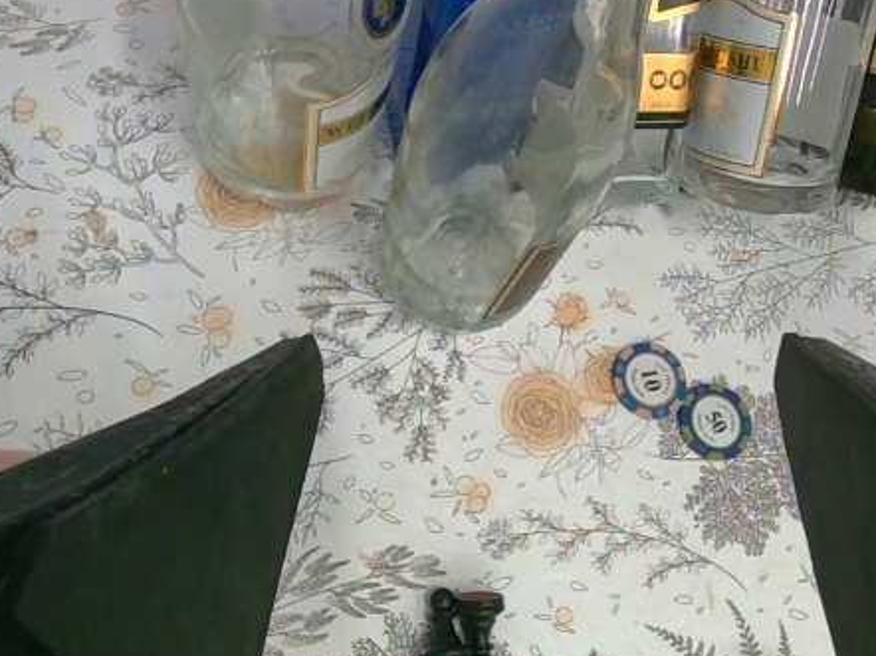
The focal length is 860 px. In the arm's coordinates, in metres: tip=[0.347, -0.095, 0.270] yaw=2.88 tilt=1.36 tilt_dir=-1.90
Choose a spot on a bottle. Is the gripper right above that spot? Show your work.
Bottle: at (518, 129)
Spot straight below the gripper: (386, 553)
Error right in the image: about 0.014 m
Error up in the image: about 0.113 m
Image right, in the arm's axes = (cos(yaw), sin(yaw)) = (cos(2.88), sin(2.88)) = (-0.966, 0.259)
Image up, in the arm's axes = (-sin(yaw), cos(yaw)) = (-0.259, -0.966)
Move = error right * image right + error up * image up = 0.014 * (-0.966, 0.259) + 0.113 * (-0.259, -0.966) = (-0.043, -0.106) m
Target = tip + move = (0.347, -0.095) + (-0.043, -0.106) = (0.304, -0.201) m
Length of the move = sqrt((-0.043)^2 + (-0.106)^2) = 0.114 m
Lined up (within 0.02 m)? 0.114 >= 0.02, so no
